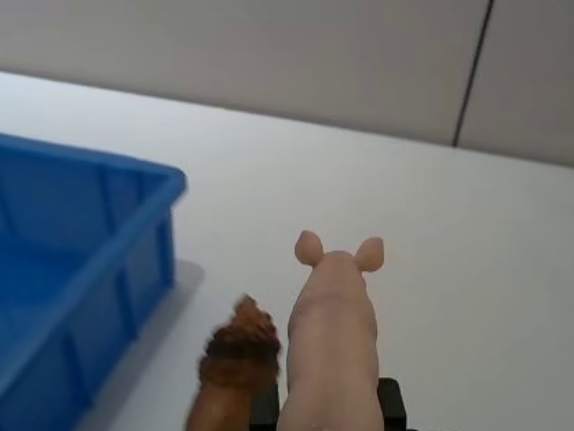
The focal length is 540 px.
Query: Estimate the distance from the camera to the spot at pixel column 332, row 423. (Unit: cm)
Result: 14
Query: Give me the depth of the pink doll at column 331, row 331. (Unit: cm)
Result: 16
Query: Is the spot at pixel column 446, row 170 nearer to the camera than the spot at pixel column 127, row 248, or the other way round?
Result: spot at pixel column 127, row 248
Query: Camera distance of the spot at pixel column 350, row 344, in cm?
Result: 16
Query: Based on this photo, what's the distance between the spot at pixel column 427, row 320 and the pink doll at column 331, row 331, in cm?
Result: 18
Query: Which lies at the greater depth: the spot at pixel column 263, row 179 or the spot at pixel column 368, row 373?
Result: spot at pixel column 263, row 179
